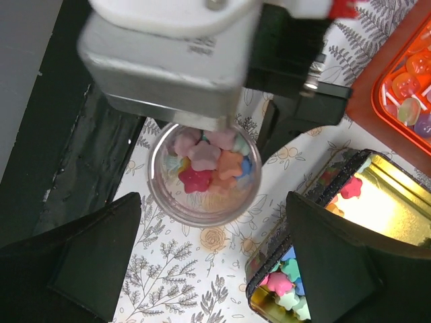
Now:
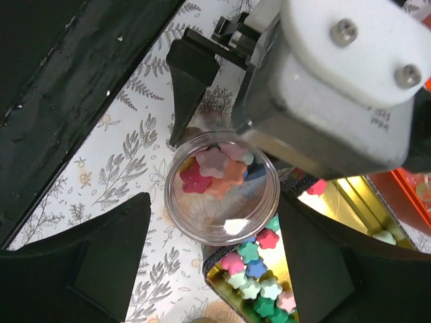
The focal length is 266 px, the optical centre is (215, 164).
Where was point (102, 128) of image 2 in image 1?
[129, 173]
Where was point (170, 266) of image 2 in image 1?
[219, 294]
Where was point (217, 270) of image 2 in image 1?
[266, 292]
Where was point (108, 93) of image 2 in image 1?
[129, 141]
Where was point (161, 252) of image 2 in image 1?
[207, 281]
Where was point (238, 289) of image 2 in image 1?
[292, 311]
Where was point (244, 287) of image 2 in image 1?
[298, 308]
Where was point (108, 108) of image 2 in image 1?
[132, 154]
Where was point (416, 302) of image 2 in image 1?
on the gripper
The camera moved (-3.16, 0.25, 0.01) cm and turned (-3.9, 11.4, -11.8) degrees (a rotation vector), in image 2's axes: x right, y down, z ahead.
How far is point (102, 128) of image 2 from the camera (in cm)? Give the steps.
Same point in image 1: (129, 173)
Lens distortion: small
Corrected for the turn = (129, 173) rotated by (3.9, -11.4, 11.8) degrees = (68, 130)
Shift in x = 68 - 102 = -34 px
Pixels from centre = 68 - 215 = -147 px
Depth = (focal length * move right - pixels from centre * move ahead) / shift = (266 * (-3.16) - (-147) * 0.01) / (-34) = (-840.56 - (-1.47)) / (-34) = -839.09 / (-34) = 24.7 cm
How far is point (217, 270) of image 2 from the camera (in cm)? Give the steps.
Same point in image 1: (266, 292)
Lens distortion: small
Corrected for the turn = (266, 292) rotated by (3.9, -11.4, 11.8) degrees = (188, 272)
Shift in x = 188 - 217 = -29 px
Pixels from centre = 188 - 215 = -27 px
Depth = (focal length * move right - pixels from centre * move ahead) / shift = (266 * (-3.16) - (-27) * 0.01) / (-29) = (-840.56 - (-0.27)) / (-29) = -840.29 / (-29) = 29.0 cm
